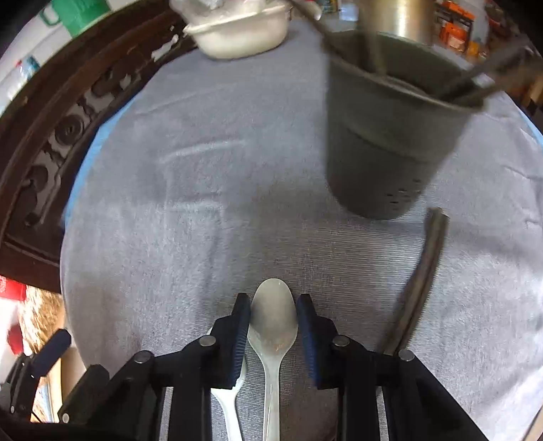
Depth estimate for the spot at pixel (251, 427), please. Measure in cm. roughly 9.0 cm
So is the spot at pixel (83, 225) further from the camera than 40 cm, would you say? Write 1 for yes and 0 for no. 0
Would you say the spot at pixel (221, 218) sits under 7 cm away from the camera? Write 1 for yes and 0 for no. 0
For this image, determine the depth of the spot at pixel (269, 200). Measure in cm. roughly 15.1 cm
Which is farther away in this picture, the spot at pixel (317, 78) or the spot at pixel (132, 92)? the spot at pixel (132, 92)
